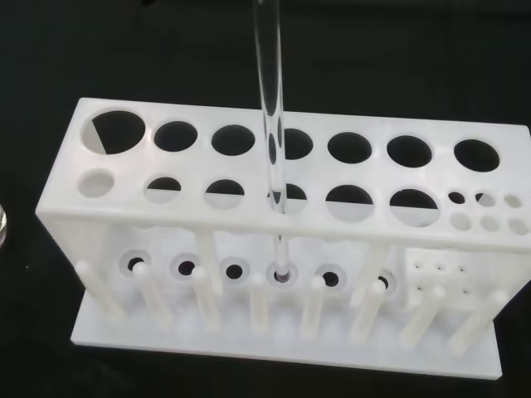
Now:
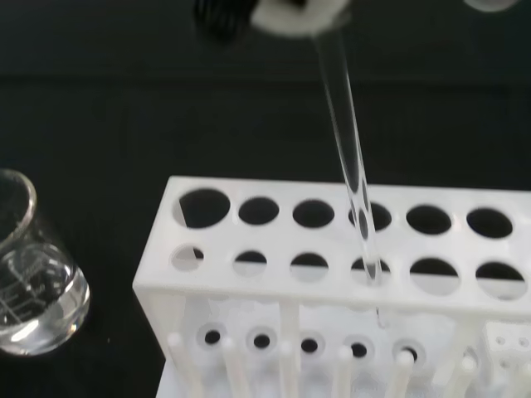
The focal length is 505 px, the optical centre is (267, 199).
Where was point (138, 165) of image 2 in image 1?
[60, 84]
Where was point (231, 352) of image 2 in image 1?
[144, 279]
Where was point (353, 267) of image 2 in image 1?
[270, 195]
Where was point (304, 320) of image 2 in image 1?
[229, 247]
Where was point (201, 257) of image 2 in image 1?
[111, 183]
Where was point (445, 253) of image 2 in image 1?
[363, 181]
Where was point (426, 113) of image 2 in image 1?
[367, 36]
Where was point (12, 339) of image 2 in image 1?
out of view
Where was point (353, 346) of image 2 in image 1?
[276, 271]
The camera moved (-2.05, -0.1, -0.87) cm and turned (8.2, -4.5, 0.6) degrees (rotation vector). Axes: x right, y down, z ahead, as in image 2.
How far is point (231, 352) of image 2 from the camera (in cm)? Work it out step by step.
Same point in image 1: (144, 279)
Lens distortion: small
Without the rotation = (144, 279) rotated by (-8.2, 4.5, -0.6) degrees = (183, 355)
Disparity in x = 183 - 231 = -48 px
Pixels from centre = 183 - 267 = -84 px
Depth = (focal length · move right - pixels from centre · move ahead) / disparity = (505 · (-2.05) - (-84) · (-0.87)) / (-48) = (-1035.25 - 73.08) / (-48) = -1108.33 / (-48) = 23.1 cm
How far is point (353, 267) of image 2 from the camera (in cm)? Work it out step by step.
Same point in image 1: (270, 195)
Lens distortion: small
Without the rotation = (270, 195) rotated by (-8.2, 4.5, -0.6) degrees = (310, 268)
Disparity in x = 310 - 353 = -43 px
Pixels from centre = 310 - 267 = 43 px
Depth = (focal length · move right - pixels from centre · move ahead) / disparity = (505 · (-2.05) - 43 · (-0.87)) / (-43) = (-1035.25 - (-37.41)) / (-43) = -997.84 / (-43) = 23.2 cm
